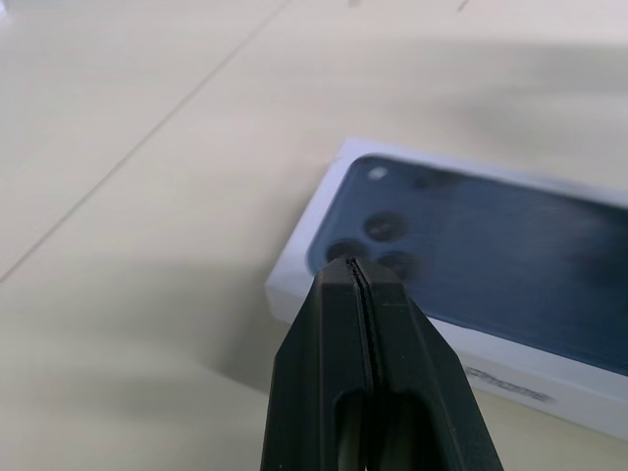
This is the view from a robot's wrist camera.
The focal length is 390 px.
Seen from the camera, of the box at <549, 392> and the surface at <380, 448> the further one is the box at <549, 392>.
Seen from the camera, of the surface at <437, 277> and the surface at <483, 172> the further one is the surface at <483, 172>.
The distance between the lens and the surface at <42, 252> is 18.9 cm.
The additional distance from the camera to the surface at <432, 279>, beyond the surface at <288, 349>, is 6.3 cm.
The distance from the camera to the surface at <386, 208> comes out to 15.4 cm.
